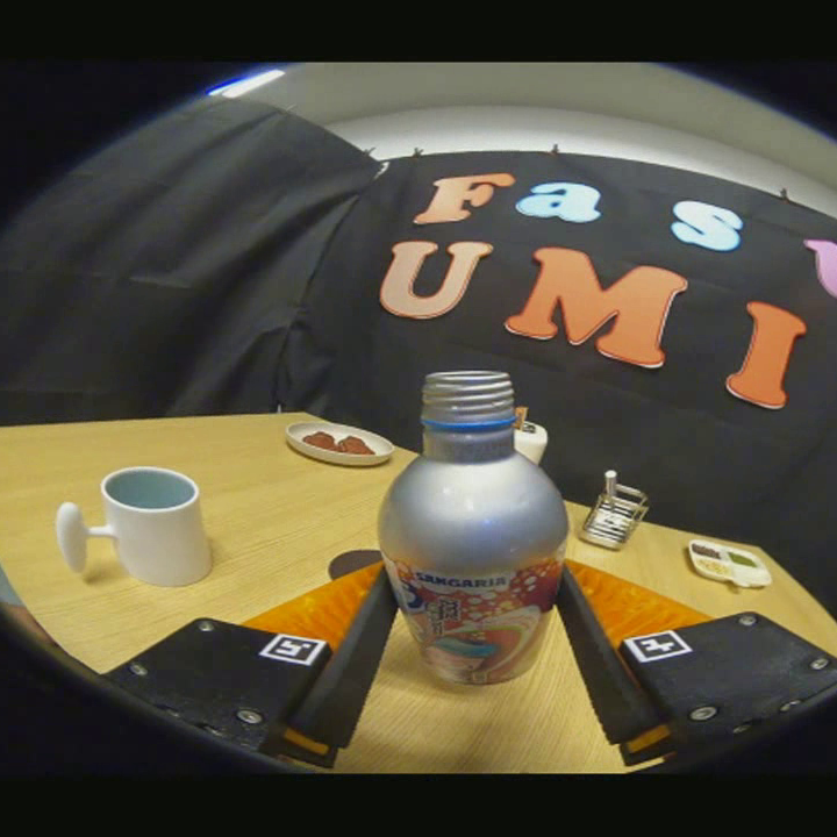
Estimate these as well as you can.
Input: Suppose I flip the picture like a mirror. Where does the cup land relative to the bottle at x=472, y=546: left or right?
Output: right
Input: If the camera's far clipping plane were pulled steadily inward, which of the cup or the bottle at x=472, y=546 would get clipped first?
Output: the cup
Input: After releasing the bottle at x=472, y=546, which way in the camera image should the wrist move to get to the cup, left or right?
Output: left
Input: Were both items moved onto the same ray from the camera without changing their distances, which would be the occluder, the bottle at x=472, y=546 or the cup?
Output: the bottle
Input: For a grab at the centre of this view, which way would the grab be too far relative to the little dish at x=729, y=564, left or right?
Output: left
